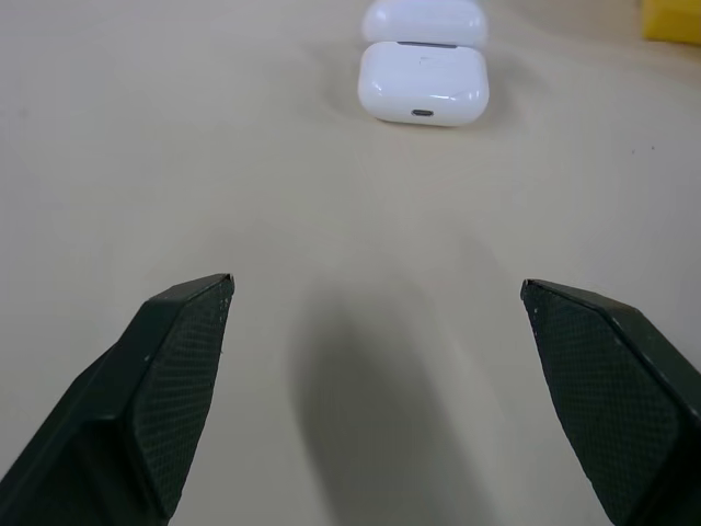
Question: Which of these two is further from the camera: the spot at pixel <427, 482>, the spot at pixel <596, 386>?
Answer: spot at pixel <427, 482>

Question: Say the depth of the spot at pixel <162, 438>. Report lengths in centimeters. Digits only.
Answer: 6.4

Question: The spot at pixel <399, 27> and the spot at pixel <408, 293>: which one is nearer to the camera?
Answer: spot at pixel <408, 293>

Question: Judge whether the spot at pixel <397, 413> lies more than 23 centimetres away from the camera. (Y/N)
Answer: N.

